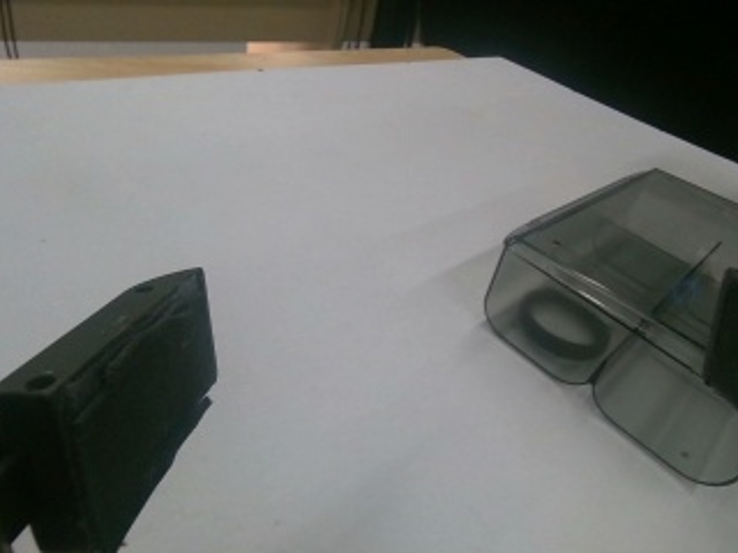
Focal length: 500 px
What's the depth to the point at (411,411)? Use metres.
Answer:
0.193 m
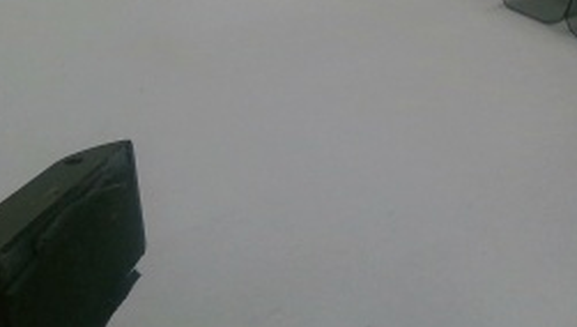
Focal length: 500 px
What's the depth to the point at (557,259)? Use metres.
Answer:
0.174 m
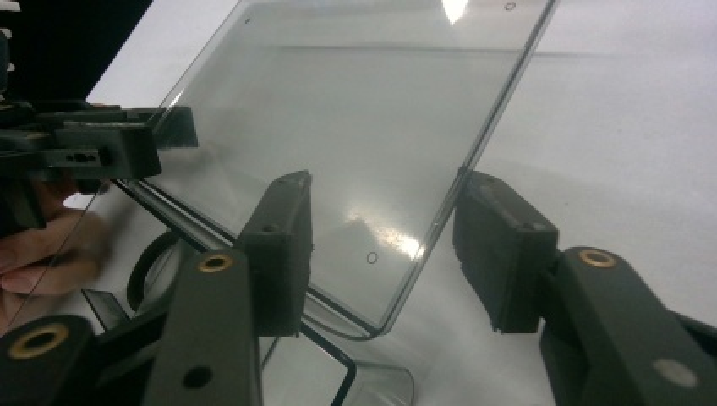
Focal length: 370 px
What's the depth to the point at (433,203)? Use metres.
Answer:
0.123 m
